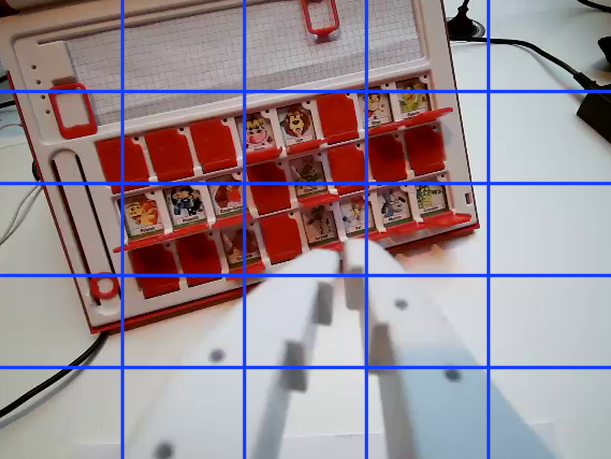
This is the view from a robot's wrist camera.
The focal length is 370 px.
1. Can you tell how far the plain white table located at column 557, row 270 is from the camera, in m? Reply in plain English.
It's roughly 0.287 meters from the lens.
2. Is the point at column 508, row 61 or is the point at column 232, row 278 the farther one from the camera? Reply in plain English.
I think the point at column 508, row 61.
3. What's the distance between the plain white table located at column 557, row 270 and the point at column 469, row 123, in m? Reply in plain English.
I get 0.178 meters.
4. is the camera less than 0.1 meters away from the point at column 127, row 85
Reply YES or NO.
NO
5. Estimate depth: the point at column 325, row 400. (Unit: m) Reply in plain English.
It's 0.249 meters away.
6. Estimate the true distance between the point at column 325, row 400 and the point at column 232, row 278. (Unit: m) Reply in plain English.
That's roughly 0.104 meters.
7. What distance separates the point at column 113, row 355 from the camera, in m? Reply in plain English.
The camera is 0.272 meters from the point at column 113, row 355.
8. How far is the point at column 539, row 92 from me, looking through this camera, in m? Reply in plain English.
Maybe 0.410 meters.
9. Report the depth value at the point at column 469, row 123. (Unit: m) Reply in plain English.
Roughly 0.390 meters from the viewpoint.
